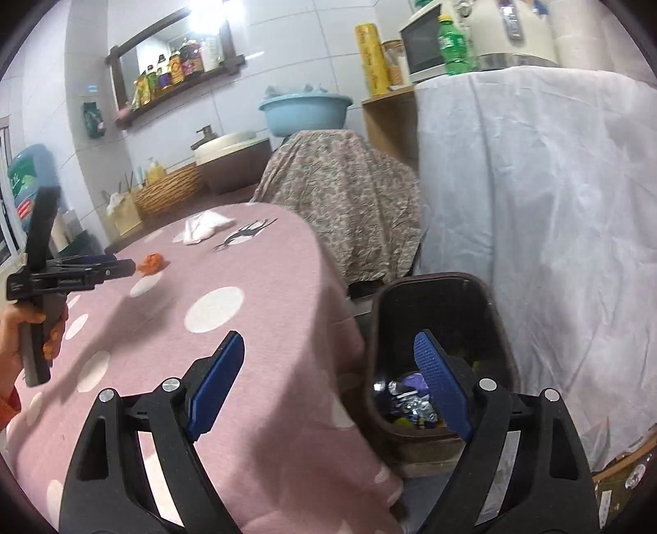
| viewer distance to the patterned cloth seen at x=344, y=192 (cm) | 79 |
| measured depth of the dark trash bin seen at x=435, y=286 (cm) | 45 |
| distance camera to the wicker basket seen at x=169, y=194 (cm) | 77 |
| the point at x=370, y=89 depth from viewpoint (cm) | 88 |
| lens-to-sink seen at x=230, y=147 distance (cm) | 68 |
| sensor-to-blue basin seen at x=304, y=111 distance (cm) | 72 |
| depth to the point at x=421, y=118 (cm) | 51 |
| the orange wrapper seen at x=152, y=263 / the point at x=256, y=246 distance (cm) | 20 |
